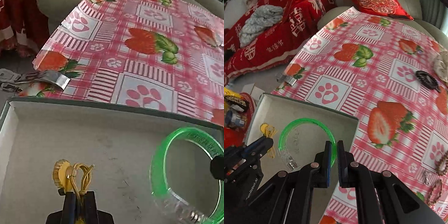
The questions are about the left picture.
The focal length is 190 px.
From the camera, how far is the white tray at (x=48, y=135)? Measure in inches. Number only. 6.5
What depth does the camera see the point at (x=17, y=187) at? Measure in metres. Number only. 0.135
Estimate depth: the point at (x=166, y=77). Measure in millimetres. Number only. 241
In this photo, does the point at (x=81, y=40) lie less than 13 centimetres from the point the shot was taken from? no
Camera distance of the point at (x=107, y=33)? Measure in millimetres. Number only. 281
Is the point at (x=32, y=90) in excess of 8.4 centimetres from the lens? yes
